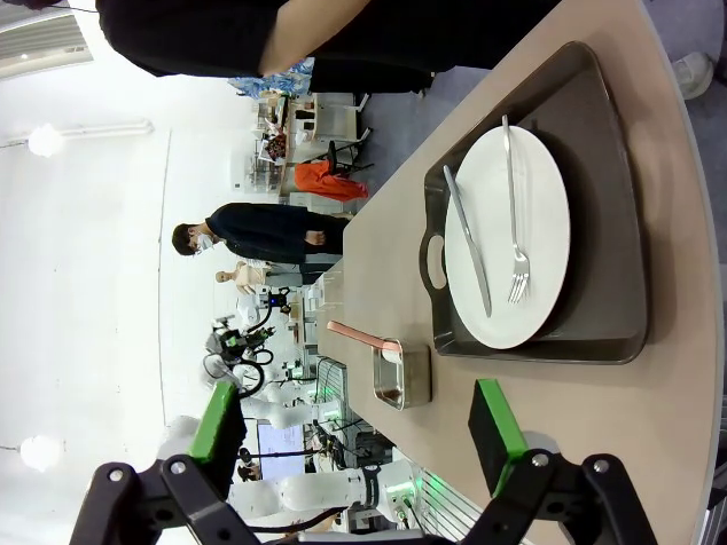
Report the depth value at the spot at pixel <290, 31>.
[a] 15cm [b] 52cm [c] 28cm [d] 8cm
[b]
Checking: how far is the spot at pixel <275, 158> from the spot at pixel <290, 31>?
[a] 190cm [b] 383cm
[b]
As seen in the photo, which lies farther from the camera: the spot at pixel <641, 186> or the spot at pixel <275, 158>?
[a] the spot at pixel <641, 186> [b] the spot at pixel <275, 158>
[b]
what is distance of the spot at pixel <98, 350> to the camera
[a] 185cm [b] 377cm [c] 766cm
[b]
Distance of the spot at pixel <456, 73> from the lens?
[a] 224cm [b] 1138cm [c] 662cm [d] 385cm
[a]
Report the point-to-point distance between the spot at pixel <153, 413> and the spot at pixel <641, 186>.
[a] 113cm [b] 183cm [c] 296cm [d] 479cm
[d]
Please tell me the depth of the spot at pixel <153, 413> as seen from the camera.
[a] 243cm [b] 400cm
[b]
